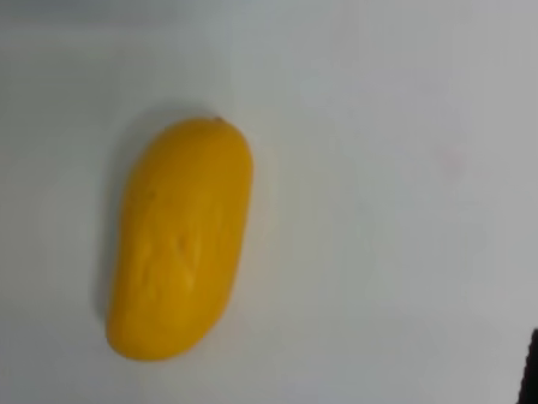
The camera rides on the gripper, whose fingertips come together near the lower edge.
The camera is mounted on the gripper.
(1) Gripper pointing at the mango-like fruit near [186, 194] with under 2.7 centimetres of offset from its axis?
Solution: No
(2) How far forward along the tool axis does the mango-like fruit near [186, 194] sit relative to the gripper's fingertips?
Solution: 16.5 centimetres
